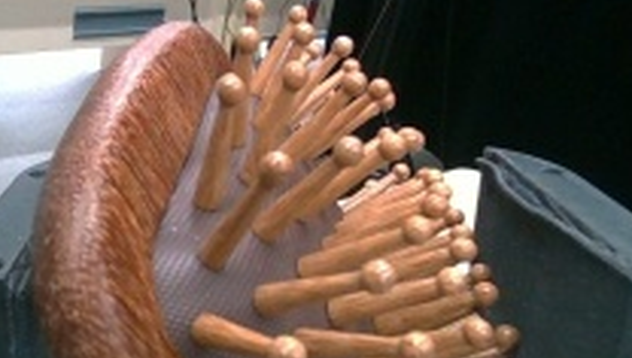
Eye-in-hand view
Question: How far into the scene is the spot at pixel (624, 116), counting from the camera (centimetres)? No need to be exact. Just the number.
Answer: 128

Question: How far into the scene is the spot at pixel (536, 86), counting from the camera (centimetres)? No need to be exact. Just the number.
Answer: 141

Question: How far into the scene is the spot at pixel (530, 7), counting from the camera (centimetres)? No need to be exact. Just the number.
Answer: 139

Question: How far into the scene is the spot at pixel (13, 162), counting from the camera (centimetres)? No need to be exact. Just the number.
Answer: 145

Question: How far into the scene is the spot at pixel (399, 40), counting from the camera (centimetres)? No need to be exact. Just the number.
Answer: 138

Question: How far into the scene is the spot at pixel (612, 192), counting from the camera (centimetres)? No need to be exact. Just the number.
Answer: 132

